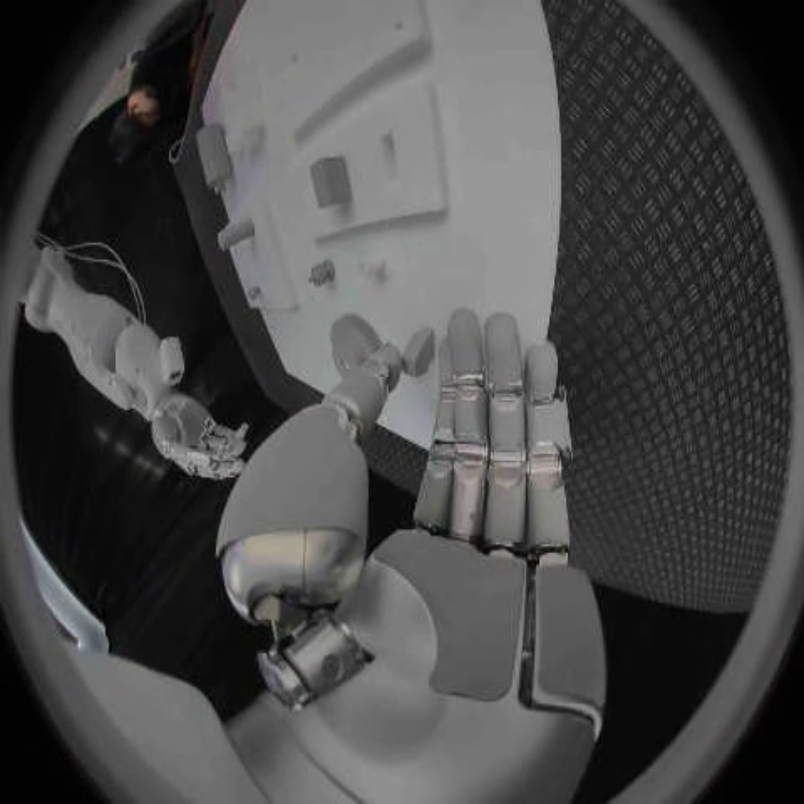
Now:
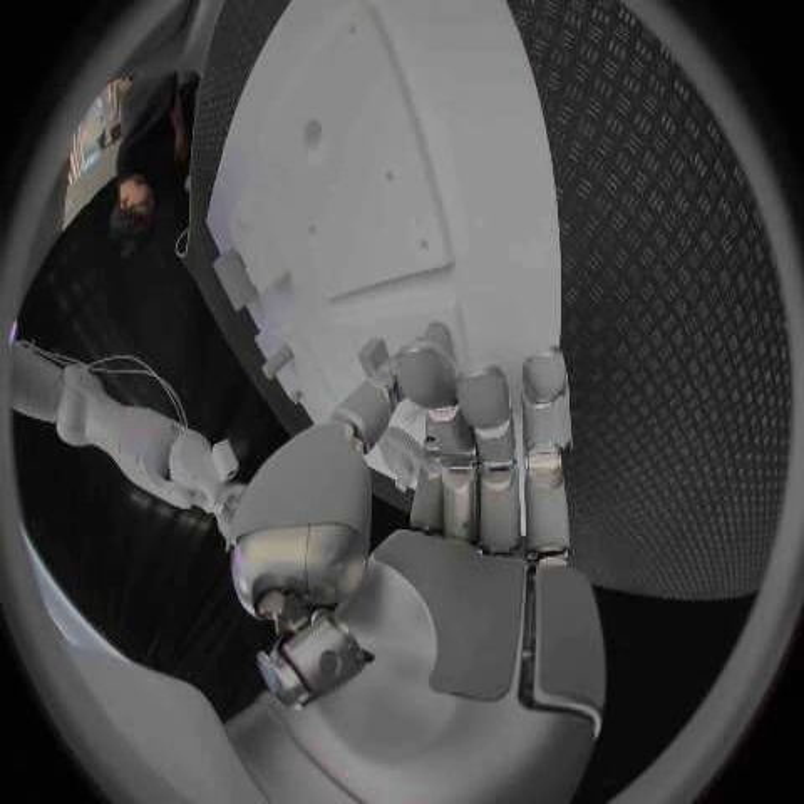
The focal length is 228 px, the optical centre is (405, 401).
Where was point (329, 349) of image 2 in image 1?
[289, 211]
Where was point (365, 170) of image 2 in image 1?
out of view
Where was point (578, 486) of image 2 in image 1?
[584, 397]
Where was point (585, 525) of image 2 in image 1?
[584, 473]
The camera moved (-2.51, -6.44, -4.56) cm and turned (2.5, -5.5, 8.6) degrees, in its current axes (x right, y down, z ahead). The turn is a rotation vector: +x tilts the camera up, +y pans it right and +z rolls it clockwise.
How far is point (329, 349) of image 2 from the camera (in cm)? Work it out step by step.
In image 1: (289, 211)
Lens distortion: too large to triangulate
Depth: about 21.0 cm
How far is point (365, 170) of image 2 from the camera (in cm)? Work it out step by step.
In image 1: out of view, so can't triangulate
Depth: about 8.7 cm
